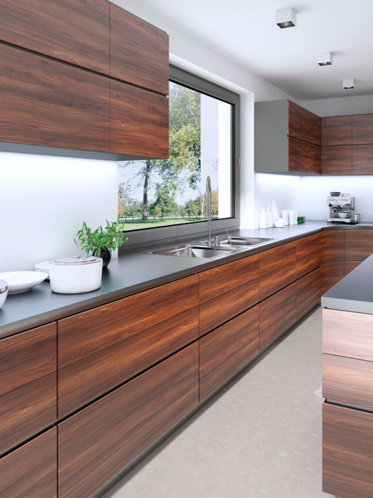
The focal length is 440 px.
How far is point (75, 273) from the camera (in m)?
1.749
